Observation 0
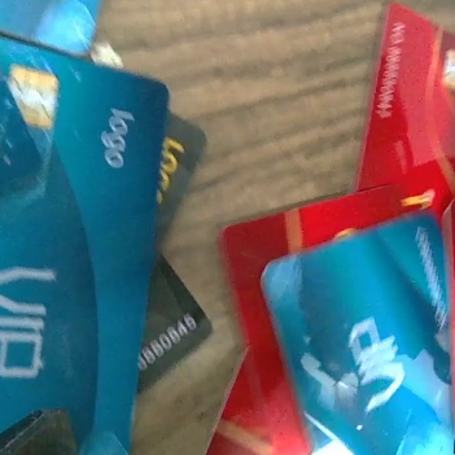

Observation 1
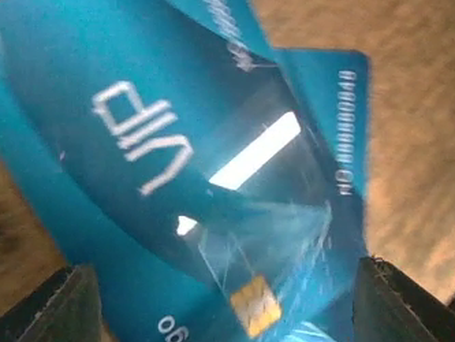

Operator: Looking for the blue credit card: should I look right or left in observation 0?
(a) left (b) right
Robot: b
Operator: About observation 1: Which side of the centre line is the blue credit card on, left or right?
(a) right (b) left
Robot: b
